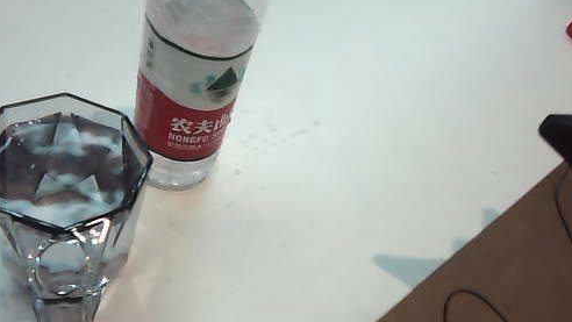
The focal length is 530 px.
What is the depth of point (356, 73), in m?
0.516
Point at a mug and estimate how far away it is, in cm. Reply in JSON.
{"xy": [59, 205], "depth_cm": 24.8}
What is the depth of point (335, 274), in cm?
38.3
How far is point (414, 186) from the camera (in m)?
0.452
